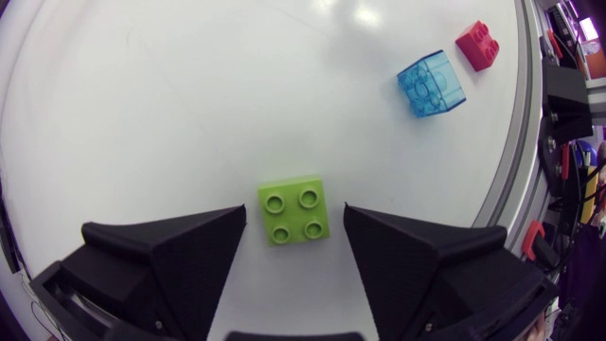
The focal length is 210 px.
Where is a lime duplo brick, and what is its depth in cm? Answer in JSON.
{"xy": [294, 203], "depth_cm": 10.0}
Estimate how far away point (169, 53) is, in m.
0.116
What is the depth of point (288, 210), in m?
0.101
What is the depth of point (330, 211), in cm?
12.2
